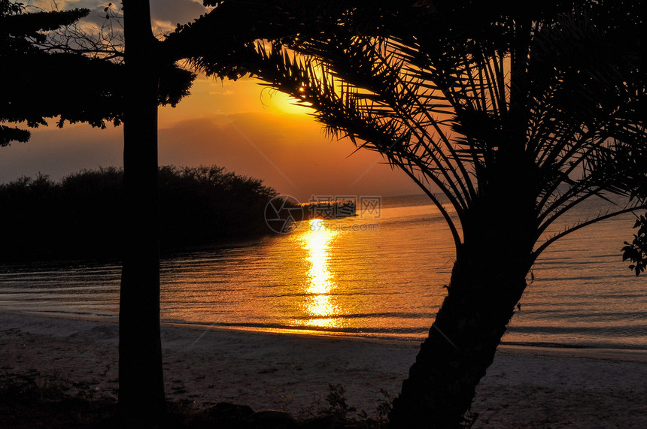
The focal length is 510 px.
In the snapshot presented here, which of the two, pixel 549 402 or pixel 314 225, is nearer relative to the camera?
pixel 549 402

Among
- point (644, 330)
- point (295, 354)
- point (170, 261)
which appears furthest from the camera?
point (170, 261)

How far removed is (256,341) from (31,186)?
4283cm

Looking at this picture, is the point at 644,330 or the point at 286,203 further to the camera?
the point at 286,203

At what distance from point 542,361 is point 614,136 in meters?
5.18

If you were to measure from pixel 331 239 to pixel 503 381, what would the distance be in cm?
3645

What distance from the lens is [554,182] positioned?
4488 mm

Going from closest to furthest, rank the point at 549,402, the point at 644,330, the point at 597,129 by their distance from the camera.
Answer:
the point at 597,129 → the point at 549,402 → the point at 644,330

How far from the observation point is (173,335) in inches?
424

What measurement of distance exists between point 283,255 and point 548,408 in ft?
86.3

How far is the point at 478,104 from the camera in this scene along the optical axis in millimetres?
4391

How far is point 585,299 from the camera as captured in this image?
14.3 metres

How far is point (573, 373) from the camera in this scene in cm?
735

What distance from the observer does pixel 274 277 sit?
21891 mm

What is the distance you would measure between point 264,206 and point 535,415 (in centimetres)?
5431

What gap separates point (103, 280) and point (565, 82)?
881 inches

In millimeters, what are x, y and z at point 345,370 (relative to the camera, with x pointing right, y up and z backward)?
(344, -2415, -7875)

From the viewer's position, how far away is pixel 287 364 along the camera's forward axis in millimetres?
8305

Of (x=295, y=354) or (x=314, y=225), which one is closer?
(x=295, y=354)

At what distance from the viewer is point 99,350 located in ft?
30.8

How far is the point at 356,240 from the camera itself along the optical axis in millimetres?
41469

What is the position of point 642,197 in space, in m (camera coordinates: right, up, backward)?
(2.55, 0.14, -4.05)

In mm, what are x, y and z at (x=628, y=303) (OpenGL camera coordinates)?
(8038, -2359, -13383)
